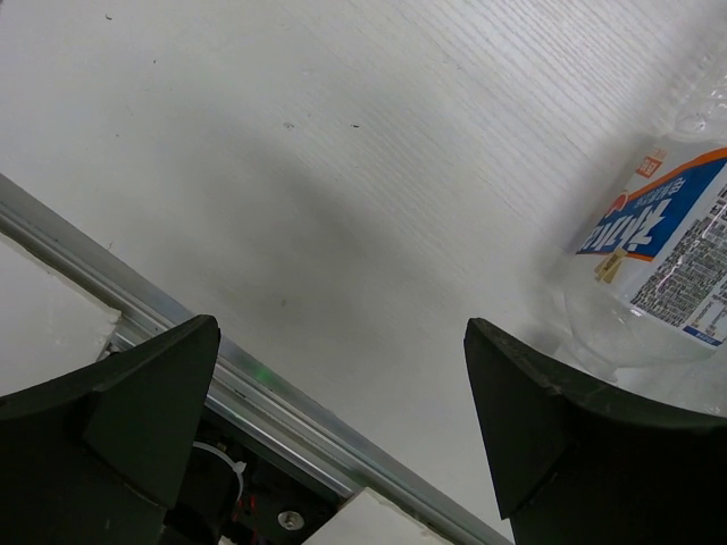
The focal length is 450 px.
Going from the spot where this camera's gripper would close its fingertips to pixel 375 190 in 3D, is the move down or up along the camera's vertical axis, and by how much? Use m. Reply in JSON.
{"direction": "up", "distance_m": 0.064}

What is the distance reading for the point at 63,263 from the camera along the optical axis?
0.298 m

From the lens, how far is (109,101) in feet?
0.795

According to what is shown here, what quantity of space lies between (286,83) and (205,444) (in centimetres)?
23.5

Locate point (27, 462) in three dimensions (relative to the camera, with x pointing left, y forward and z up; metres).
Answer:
(0.049, 0.066, -0.028)

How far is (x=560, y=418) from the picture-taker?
79 millimetres

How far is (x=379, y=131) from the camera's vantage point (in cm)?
23.3

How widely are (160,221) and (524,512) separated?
24.3 centimetres

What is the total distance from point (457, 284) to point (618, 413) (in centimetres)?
19.2

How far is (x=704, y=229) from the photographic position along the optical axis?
0.176 meters

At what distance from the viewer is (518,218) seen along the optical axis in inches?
9.52

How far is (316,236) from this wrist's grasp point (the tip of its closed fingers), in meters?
0.117

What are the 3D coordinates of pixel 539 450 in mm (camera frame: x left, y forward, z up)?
(-37, 88, -35)

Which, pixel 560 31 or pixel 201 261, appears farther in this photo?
pixel 201 261

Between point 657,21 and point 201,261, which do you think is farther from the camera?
point 201,261

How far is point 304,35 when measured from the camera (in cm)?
22.0

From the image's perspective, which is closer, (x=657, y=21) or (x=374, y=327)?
(x=657, y=21)

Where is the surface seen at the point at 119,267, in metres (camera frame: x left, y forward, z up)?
(0.152, 0.287, 0.006)

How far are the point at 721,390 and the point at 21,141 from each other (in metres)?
0.437

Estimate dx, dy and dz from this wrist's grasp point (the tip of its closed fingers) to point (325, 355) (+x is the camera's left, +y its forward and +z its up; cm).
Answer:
(1.4, 13.8, -3.4)

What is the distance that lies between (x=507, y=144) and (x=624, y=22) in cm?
7.2

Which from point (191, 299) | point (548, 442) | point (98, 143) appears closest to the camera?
point (548, 442)

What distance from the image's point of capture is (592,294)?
207 mm

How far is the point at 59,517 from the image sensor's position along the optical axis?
0.075 meters

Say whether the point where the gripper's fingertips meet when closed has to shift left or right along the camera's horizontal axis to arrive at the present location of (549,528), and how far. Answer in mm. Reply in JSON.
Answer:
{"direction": "right", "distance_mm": 43}

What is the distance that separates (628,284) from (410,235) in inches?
4.31

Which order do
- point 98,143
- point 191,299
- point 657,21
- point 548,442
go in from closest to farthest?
point 548,442 → point 657,21 → point 98,143 → point 191,299
